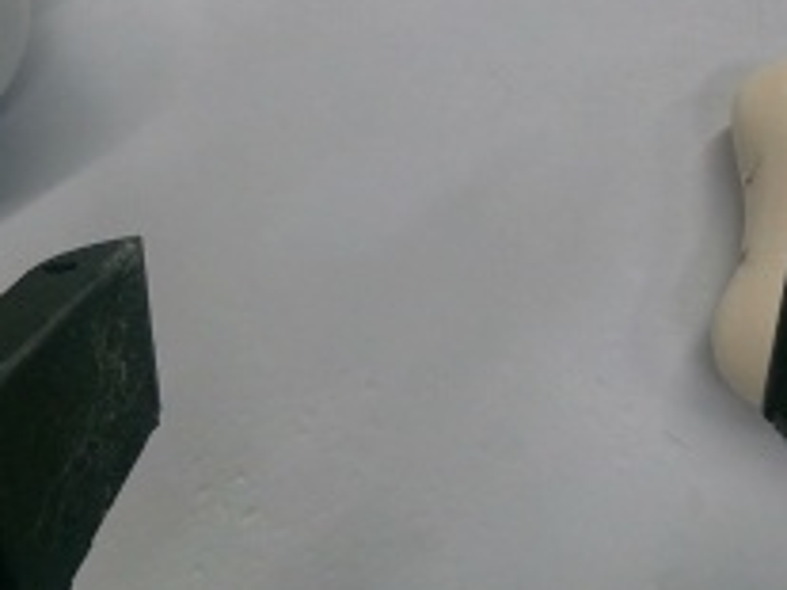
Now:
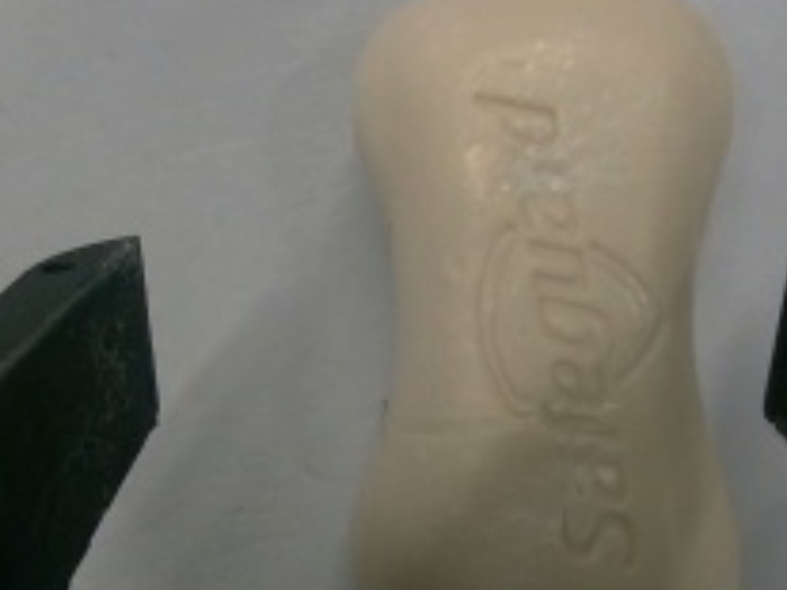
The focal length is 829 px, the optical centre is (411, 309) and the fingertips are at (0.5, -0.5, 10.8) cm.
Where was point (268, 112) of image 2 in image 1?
[658, 116]
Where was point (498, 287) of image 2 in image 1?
out of view
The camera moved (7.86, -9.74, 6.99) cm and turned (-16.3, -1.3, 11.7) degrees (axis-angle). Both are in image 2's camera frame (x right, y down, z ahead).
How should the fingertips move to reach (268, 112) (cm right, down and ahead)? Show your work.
Same point in image 1: (658, 116)
Lens distortion: small
With the camera's turn undone = (658, 116) rotated by (16.3, 1.3, -11.7) degrees = (635, -217)
Shift in x = 635 - 268 = 367 px
Pixels from centre = 635 - 411 = 224 px
Depth = (focal length · move right - pixels from centre · move ahead) / shift = (829 · 7.86 - 224 · 6.99) / 367 = (6515.94 - 1565.76) / 367 = 4950.18 / 367 = 13.5 cm
Right of the camera = (x - centre x) · depth / focal length = (268 - 411) · 13.5 / 829 = -2.3 cm
Down from the camera = (y - centre y) · depth / focal length = (112 - 309) · 13.5 / 829 = -3.2 cm
From the fingertips = (right, down, depth) - fingertips = (-2.3, -3.2, 13.5) - (0.5, -0.5, 10.8) = (-2.8, -2.7, 2.7) cm
Between the fingers? no
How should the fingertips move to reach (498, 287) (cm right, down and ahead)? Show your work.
Same point in image 1: out of view, so can't triangulate
Depth ≈ 10.0 cm
Right of the camera = (x - centre x) · depth / focal length = (498 - 411) · 10.0 / 829 = 1.0 cm
Down from the camera = (y - centre y) · depth / focal length = (287 - 309) · 10.0 / 829 = -0.3 cm
From the fingertips = (right, down, depth) - fingertips = (1.0, -0.3, 10.0) - (0.5, -0.5, 10.8) = (0.5, 0.2, -0.8) cm
Between the fingers? yes
